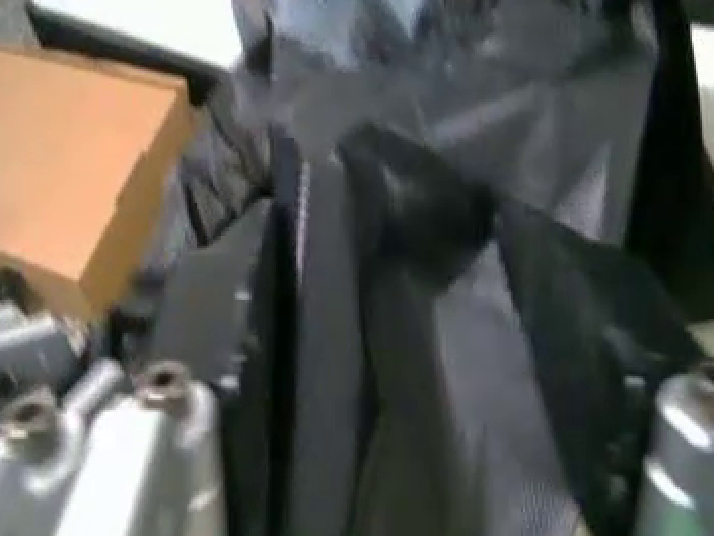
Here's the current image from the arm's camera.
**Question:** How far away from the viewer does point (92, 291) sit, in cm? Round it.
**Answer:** 57 centimetres

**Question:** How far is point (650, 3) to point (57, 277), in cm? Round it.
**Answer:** 53 centimetres

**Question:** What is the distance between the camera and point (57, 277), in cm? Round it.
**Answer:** 57 centimetres

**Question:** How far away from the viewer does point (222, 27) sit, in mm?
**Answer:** 626 millimetres

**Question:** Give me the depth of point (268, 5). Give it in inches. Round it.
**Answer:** 6 inches

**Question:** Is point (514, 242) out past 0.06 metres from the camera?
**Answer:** yes

